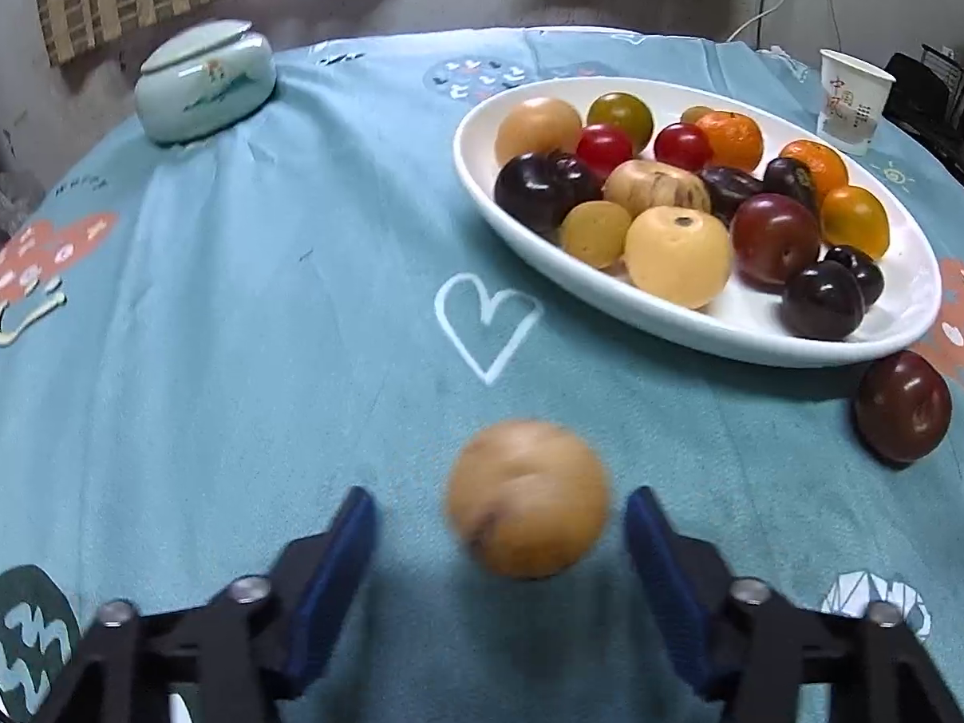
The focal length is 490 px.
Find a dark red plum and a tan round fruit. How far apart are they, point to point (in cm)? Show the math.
Dark red plum: at (902, 406), depth ≈ 12.2 cm
Tan round fruit: at (527, 497), depth ≈ 10.3 cm
Difference in the image plane ≈ 12.9 cm
Depth difference = 12.2 − 10.3 = 1.9 cm
Distance = √(difference in the image plane² + depth difference²) = √(12.9² + 1.9²) = 13.0 cm
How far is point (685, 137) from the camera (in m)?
0.230
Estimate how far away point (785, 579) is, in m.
0.116
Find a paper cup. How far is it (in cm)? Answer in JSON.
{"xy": [852, 100], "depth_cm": 28.5}
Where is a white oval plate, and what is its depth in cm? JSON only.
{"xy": [479, 136], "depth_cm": 22.4}
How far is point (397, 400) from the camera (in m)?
0.158
